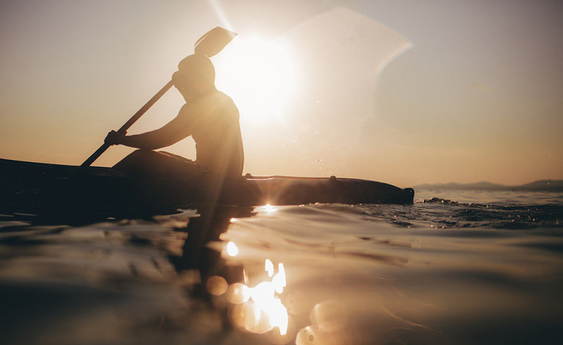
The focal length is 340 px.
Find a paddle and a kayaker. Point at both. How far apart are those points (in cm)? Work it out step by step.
Paddle: pixel (200, 47), depth ≈ 252.3 cm
Kayaker: pixel (192, 122), depth ≈ 191.7 cm
Gap in the image plane ≈ 65.0 cm
Depth gap = 252.3 - 191.7 = 60.6 cm
Distance = √(gap in the image plane² + depth gap²) = √(65.0² + 60.6²) = 88.9 cm
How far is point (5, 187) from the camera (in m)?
1.68
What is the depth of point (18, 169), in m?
1.70
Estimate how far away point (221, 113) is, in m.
1.99
